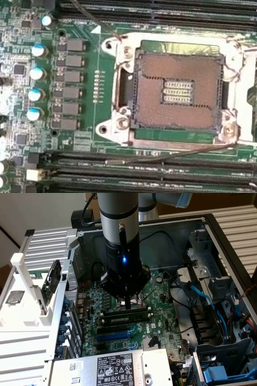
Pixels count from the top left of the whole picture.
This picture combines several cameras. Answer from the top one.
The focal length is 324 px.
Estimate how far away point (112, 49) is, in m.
0.216
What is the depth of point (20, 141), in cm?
21.5
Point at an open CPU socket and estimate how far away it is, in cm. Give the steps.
Location: (172, 89)
Edge pixels: (228, 144), (232, 37)
Apparent span = sqrt((232 - 228)**2 + (144 - 37)**2) = 107 px
Actual span ~ 7.1 cm
Distance = focal length * actual span / apparent span = 324 * 7.1 / 107 = 21.5 cm
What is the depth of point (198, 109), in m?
0.215
